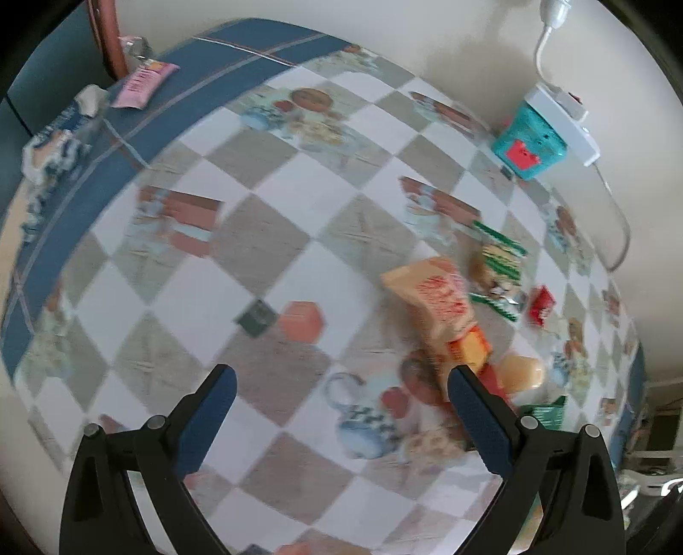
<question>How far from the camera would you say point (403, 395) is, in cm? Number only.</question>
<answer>18.1</answer>
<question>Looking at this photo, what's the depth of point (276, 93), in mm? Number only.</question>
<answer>225</answer>
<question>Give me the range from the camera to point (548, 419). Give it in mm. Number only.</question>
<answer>174</answer>
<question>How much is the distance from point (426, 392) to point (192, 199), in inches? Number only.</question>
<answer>9.6</answer>
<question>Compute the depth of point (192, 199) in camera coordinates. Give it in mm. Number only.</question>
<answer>183</answer>
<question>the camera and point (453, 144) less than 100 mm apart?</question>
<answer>nope</answer>
